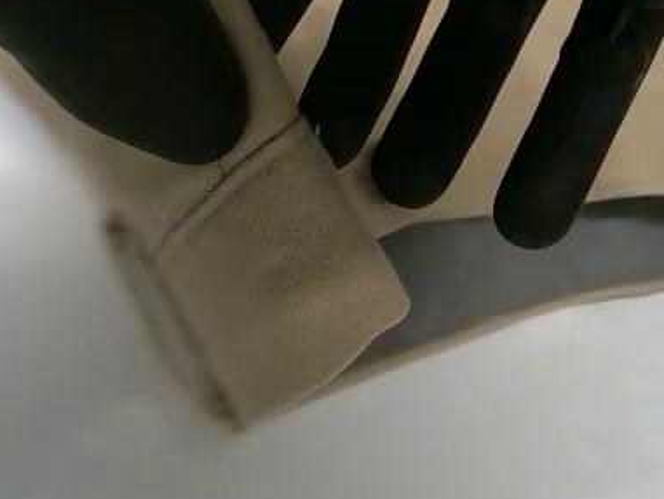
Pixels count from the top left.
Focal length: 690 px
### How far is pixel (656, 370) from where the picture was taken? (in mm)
Somewhere near 248 millimeters.

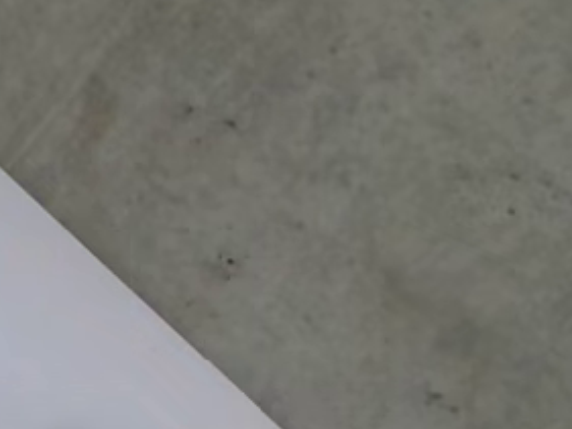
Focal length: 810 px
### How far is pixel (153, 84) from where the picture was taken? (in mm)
Somewhere near 692 millimeters.

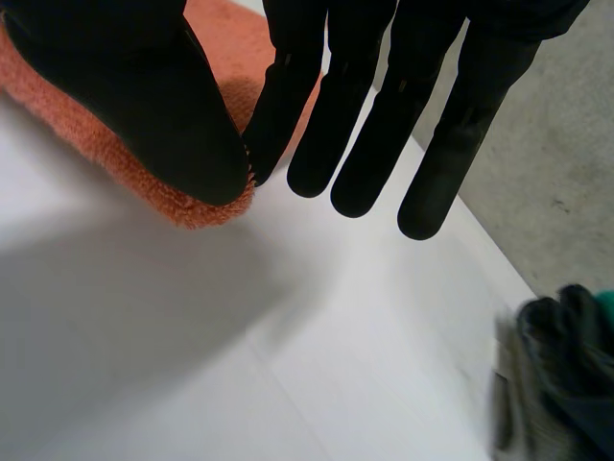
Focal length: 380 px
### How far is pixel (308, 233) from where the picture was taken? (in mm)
Somewhere near 254 millimeters.

